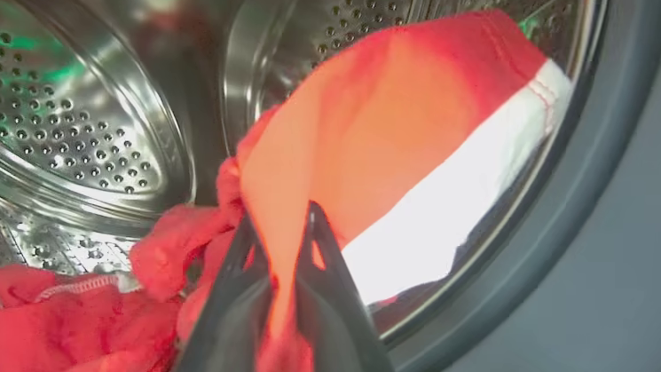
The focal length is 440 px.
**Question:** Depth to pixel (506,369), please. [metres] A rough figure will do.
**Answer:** 0.15

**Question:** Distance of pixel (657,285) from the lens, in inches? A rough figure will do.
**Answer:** 5

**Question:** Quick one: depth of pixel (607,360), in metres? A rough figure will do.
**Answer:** 0.12

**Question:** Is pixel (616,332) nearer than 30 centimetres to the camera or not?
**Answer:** yes

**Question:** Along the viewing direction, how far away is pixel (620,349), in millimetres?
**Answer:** 123

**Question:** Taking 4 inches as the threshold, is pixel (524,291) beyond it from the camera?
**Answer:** yes

